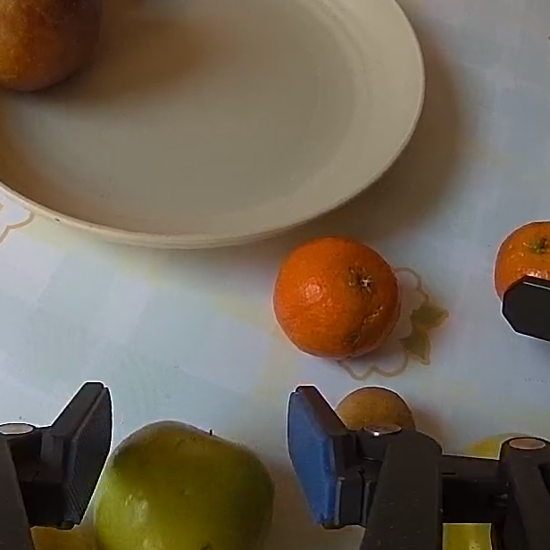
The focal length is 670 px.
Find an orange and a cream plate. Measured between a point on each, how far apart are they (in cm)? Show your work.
Orange: pixel (335, 292), depth ~ 19.1 cm
Cream plate: pixel (236, 103), depth ~ 26.4 cm
Gap across the image ~ 7.4 cm
Depth gap = 26.4 - 19.1 = 7.3 cm
Total distance = sqrt(gap across the image**2 + depth gap**2) = sqrt(7.4**2 + 7.3**2) = 10.4 cm
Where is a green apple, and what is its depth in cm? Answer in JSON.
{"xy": [181, 497], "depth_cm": 13.9}
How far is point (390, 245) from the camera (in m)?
0.24
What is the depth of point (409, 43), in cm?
25.9
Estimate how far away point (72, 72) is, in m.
0.25
